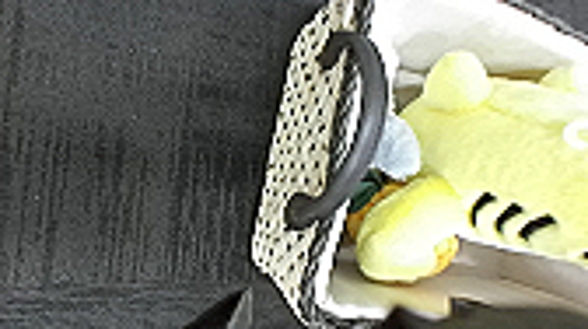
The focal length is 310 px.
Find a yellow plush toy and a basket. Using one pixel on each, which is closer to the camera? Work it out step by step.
Yellow plush toy: at (495, 152), depth ≈ 22.7 cm
Basket: at (302, 159), depth ≈ 27.4 cm
Depths: 22.7 < 27.4
Closer: yellow plush toy
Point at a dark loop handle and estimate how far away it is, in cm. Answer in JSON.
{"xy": [372, 110], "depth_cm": 16.3}
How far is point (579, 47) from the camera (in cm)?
28.9
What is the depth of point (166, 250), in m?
0.34
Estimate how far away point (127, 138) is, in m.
0.33
